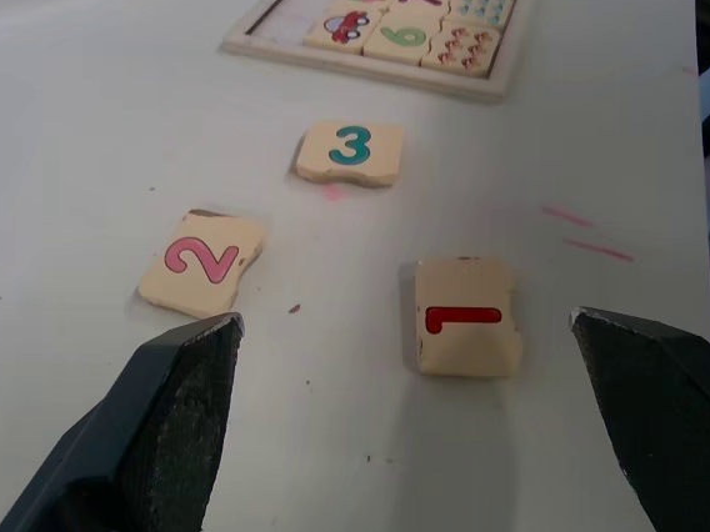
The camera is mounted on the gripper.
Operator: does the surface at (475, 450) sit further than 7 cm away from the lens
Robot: yes
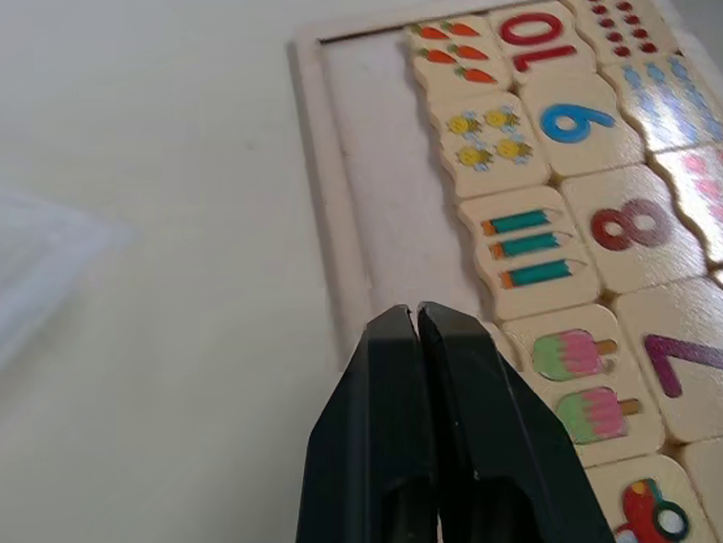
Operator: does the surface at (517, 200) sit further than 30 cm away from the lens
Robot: no
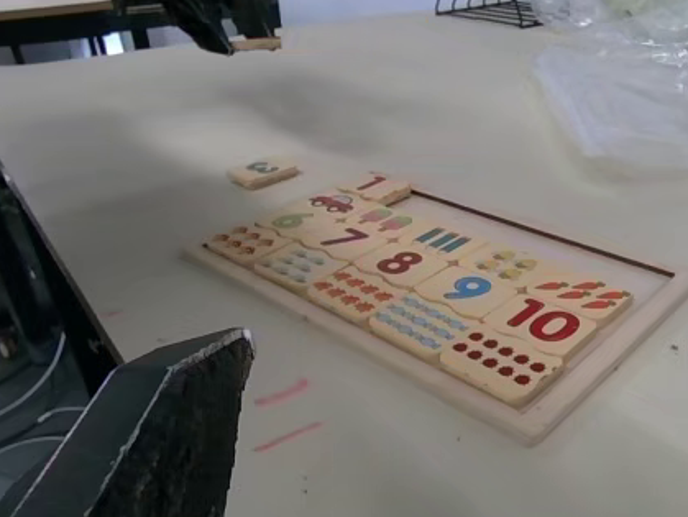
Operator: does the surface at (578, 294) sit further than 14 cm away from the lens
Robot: yes
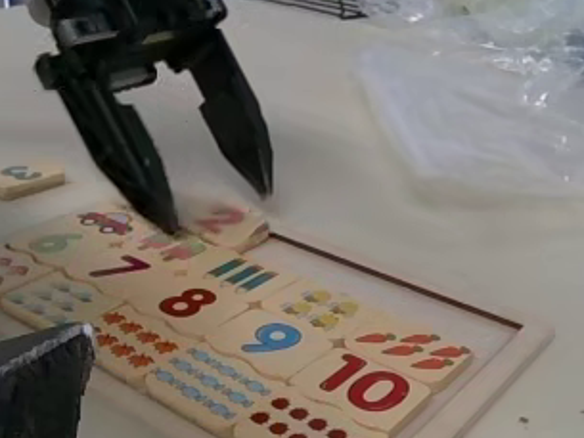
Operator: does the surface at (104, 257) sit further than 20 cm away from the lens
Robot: yes
